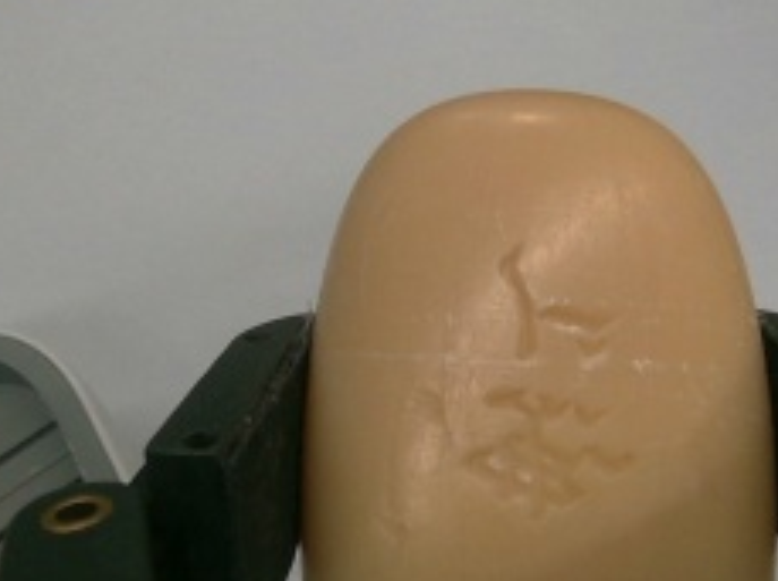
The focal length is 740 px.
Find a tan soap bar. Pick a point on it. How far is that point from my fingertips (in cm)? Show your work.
Where the fingertips would meet: pixel (515, 372), depth: about 11.4 cm
Tan soap bar: pixel (538, 501), depth: about 7.2 cm
Ahead = object depth - fingertip depth = 7.2 - 11.4 = -4.2 cm
Right of the fingertips: about -0.1 cm
Down from the fingertips: about 1.0 cm
Straight-line distance = sqrt(ahead^2 + right^2 + down^2) = sqrt((-4.2)^2 + (-0.1)^2 + 1.0^2) = 4.3 cm
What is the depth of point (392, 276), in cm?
8.1
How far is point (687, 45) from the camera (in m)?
0.340
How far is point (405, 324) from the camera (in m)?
0.079
